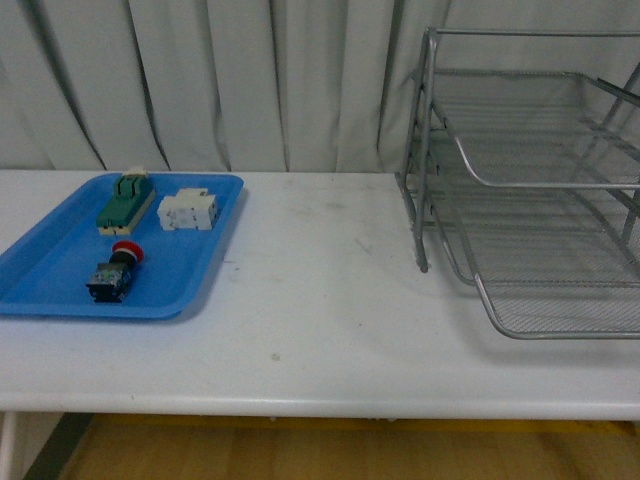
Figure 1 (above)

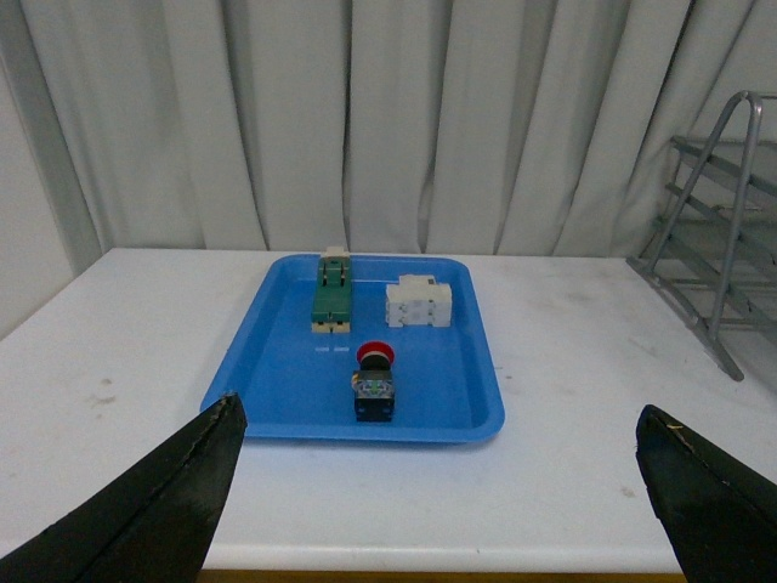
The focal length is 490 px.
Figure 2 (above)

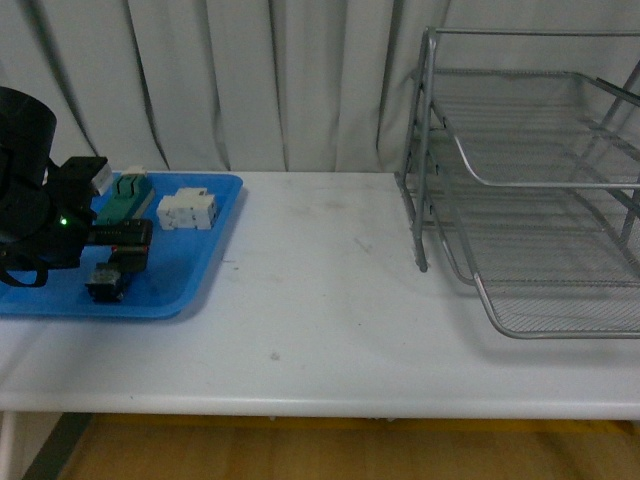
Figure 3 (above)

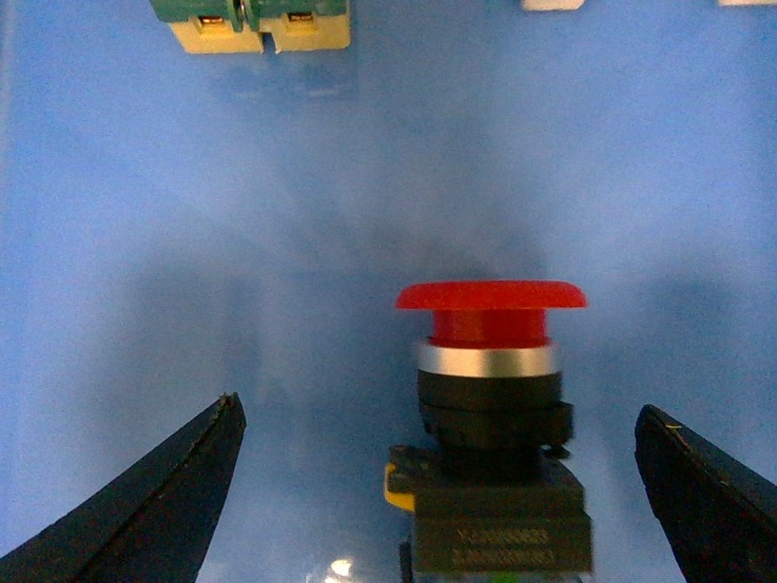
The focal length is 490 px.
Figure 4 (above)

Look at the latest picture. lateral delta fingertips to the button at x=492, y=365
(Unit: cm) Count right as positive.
1.1
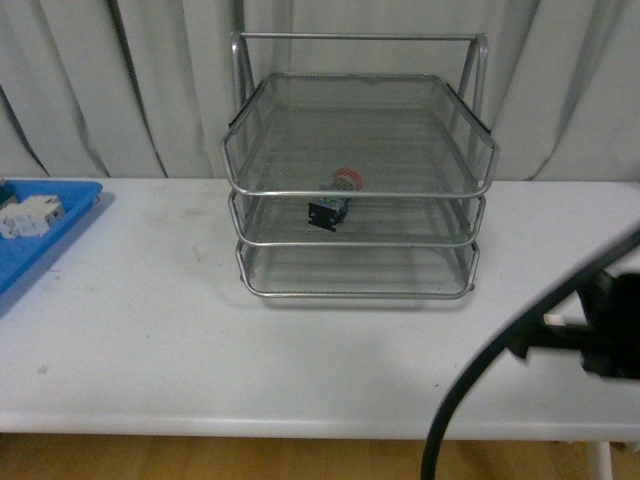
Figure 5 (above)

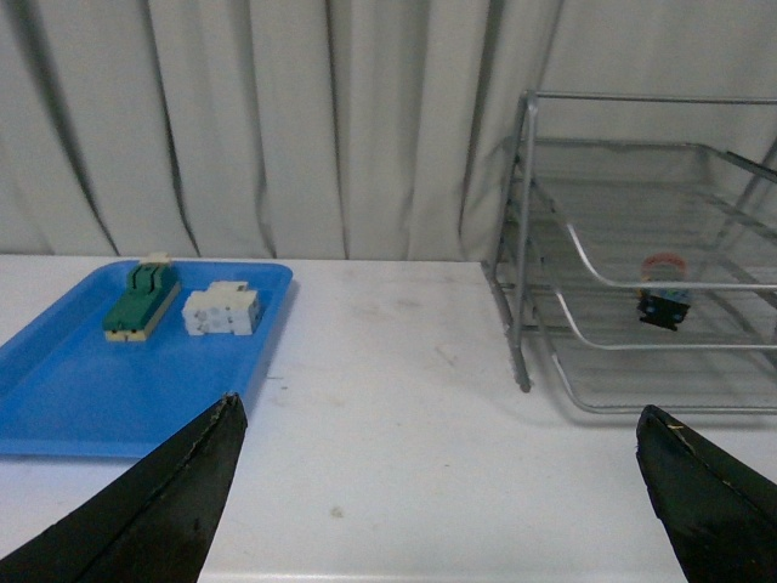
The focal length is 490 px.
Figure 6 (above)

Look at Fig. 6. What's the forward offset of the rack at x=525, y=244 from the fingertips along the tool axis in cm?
39.0
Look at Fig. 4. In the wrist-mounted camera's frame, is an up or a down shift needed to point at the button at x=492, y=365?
up
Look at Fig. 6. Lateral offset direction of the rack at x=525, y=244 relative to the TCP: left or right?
right
